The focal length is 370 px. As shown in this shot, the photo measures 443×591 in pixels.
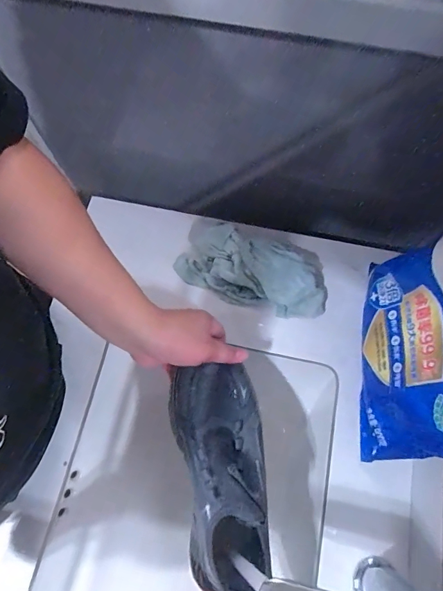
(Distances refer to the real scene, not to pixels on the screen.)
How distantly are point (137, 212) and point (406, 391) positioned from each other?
1.365ft

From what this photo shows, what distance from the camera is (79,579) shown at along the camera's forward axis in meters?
0.45

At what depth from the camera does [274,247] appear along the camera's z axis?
1.547ft

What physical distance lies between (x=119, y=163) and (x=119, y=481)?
498mm

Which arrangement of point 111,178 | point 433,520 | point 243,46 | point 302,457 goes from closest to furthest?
point 243,46 → point 433,520 → point 302,457 → point 111,178

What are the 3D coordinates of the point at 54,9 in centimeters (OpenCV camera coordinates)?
(-15.3, -26.3, 33.9)

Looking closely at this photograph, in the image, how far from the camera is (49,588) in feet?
1.39

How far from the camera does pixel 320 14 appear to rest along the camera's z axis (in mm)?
267

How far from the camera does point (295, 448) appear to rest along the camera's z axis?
20.71 inches

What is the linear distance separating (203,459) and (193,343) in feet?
0.38

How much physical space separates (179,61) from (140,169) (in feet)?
0.86

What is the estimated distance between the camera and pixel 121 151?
0.61 m

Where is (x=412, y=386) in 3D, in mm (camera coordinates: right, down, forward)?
(189, 90, 365)

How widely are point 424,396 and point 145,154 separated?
0.52 meters

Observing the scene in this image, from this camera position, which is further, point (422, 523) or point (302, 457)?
point (302, 457)

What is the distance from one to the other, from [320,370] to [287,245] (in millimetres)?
167

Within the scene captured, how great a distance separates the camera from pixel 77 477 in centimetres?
46.7

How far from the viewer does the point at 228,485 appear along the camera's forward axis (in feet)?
1.20

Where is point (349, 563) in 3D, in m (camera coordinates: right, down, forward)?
(0.136, 0.285, 0.392)

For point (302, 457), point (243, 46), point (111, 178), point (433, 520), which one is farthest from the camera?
point (111, 178)

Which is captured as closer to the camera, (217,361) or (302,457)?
(217,361)

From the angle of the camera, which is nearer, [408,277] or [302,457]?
[408,277]

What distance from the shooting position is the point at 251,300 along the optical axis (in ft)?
1.57
